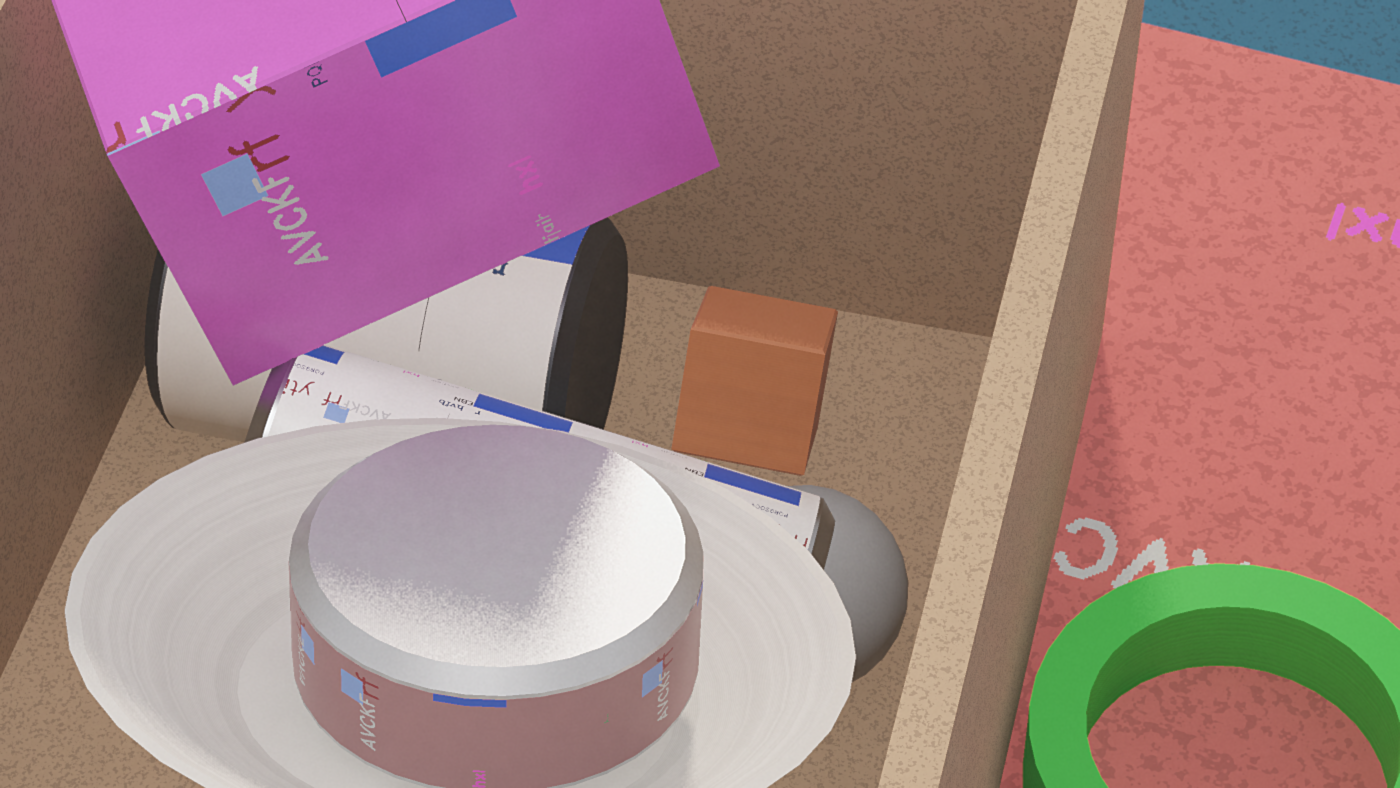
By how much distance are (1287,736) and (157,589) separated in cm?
29.7

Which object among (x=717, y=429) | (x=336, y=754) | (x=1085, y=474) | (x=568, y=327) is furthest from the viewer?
(x=1085, y=474)

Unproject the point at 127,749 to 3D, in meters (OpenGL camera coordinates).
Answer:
(-0.141, -0.088, -0.897)

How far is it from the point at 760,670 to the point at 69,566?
0.242m

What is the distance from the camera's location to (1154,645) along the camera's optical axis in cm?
90.5

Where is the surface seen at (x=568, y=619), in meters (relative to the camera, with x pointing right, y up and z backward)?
(-0.026, -0.045, -0.726)

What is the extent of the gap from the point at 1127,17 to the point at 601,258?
0.152 metres

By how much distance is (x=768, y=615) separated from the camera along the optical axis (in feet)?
2.566

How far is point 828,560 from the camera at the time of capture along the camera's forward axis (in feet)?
2.869

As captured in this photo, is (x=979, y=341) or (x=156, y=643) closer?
(x=156, y=643)

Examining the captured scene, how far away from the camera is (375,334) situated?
2.968ft

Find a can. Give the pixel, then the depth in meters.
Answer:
(495, 609), 0.728 meters

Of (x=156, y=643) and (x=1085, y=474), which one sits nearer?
(x=156, y=643)

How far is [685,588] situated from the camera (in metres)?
0.738

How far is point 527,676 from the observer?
71.5 cm

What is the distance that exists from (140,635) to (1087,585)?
0.283m

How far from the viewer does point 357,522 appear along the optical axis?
747mm

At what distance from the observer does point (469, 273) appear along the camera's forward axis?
832 millimetres
